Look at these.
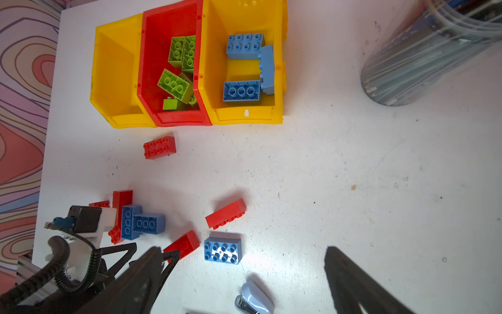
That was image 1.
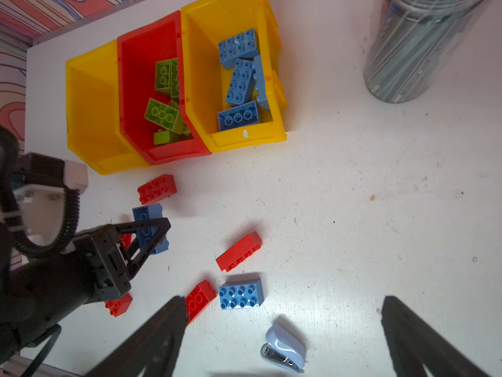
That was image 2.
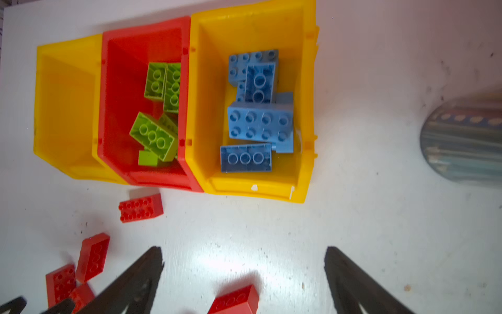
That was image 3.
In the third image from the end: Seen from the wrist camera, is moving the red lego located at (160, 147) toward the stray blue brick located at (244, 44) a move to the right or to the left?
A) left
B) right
B)

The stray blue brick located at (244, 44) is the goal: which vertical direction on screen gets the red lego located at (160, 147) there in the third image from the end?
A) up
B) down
A)

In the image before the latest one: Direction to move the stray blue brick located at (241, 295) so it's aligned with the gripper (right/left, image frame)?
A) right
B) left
A)

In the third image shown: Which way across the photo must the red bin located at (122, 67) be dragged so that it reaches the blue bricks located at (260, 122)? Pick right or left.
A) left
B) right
B)

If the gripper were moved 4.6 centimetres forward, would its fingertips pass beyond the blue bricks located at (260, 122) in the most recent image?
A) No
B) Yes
A)

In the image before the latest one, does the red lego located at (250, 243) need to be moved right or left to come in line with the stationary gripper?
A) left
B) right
B)

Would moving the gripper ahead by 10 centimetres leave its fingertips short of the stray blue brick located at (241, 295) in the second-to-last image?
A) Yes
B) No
A)

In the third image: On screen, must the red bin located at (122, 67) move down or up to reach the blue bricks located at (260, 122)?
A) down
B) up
A)

